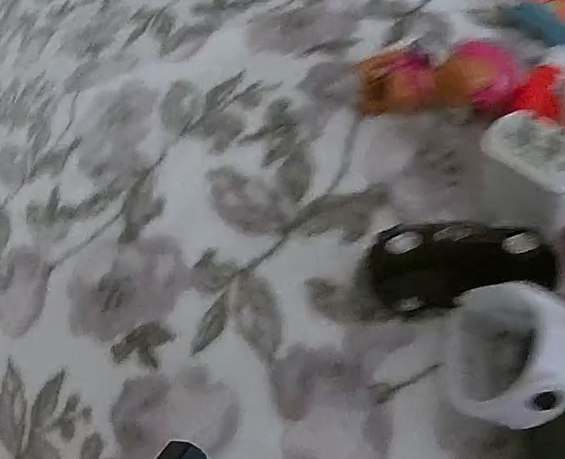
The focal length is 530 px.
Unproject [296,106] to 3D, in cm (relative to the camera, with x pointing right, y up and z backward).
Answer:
(0.5, 6.8, -28.7)

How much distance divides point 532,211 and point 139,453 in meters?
0.196

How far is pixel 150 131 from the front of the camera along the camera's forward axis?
1.032 ft

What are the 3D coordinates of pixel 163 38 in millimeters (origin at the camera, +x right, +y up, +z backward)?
(-94, 141, -371)

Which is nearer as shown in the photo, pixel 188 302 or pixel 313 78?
pixel 188 302

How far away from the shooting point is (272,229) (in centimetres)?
24.9

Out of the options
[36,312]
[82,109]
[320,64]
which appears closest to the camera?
[36,312]

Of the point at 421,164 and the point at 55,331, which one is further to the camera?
the point at 55,331

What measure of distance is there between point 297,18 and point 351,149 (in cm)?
11.5

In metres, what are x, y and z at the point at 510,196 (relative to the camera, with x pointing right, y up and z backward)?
(0.090, 0.015, -0.197)

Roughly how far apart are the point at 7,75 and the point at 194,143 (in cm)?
28.1

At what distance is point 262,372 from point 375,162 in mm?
111

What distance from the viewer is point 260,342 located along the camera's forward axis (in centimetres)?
22.2

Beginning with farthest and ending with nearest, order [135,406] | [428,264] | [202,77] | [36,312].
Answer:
1. [202,77]
2. [36,312]
3. [135,406]
4. [428,264]

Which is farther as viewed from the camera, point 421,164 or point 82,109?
point 82,109

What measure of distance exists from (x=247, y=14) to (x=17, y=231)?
0.209 meters

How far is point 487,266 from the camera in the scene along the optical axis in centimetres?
18.0

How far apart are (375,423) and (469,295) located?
0.061 metres

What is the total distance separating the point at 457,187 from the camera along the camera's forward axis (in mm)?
230

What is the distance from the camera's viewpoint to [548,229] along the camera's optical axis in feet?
0.639

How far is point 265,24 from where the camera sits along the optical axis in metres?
0.324

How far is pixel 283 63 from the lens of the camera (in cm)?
30.9

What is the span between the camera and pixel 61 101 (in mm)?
372
